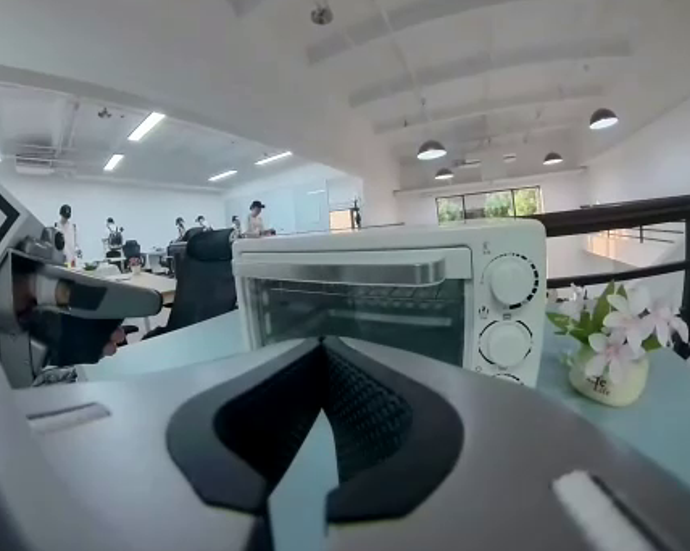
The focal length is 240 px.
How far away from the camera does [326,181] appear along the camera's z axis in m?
5.304

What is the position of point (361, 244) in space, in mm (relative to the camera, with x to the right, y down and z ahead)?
(19, -35, 274)

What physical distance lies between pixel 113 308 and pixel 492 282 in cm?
32.2

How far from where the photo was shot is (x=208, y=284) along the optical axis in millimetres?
1165

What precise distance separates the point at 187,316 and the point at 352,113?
4.617 meters

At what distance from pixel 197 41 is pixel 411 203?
559.6 cm

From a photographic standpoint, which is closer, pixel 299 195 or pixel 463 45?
pixel 463 45

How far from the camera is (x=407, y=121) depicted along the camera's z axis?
4423 mm

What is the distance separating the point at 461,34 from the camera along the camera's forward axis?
223.0 centimetres

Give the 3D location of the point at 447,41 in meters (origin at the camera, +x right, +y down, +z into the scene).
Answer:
(1.608, -3.303, 2.378)

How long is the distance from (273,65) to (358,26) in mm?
1273

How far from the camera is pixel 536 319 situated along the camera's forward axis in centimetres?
20.7

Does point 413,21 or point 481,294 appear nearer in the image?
point 481,294

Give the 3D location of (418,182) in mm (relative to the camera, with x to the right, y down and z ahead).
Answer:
(1938, -2333, 5846)

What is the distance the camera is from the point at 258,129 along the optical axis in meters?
2.469

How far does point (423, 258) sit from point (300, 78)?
3854 millimetres

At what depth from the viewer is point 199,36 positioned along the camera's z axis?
1399 mm

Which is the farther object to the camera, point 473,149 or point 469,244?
point 473,149

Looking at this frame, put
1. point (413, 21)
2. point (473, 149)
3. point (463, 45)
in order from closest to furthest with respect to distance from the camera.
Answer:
point (413, 21) → point (463, 45) → point (473, 149)

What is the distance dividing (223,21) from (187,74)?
2.841 feet

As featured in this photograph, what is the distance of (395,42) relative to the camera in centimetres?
243.2

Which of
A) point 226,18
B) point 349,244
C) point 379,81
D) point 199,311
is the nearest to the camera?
point 349,244

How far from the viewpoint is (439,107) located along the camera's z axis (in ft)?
13.088
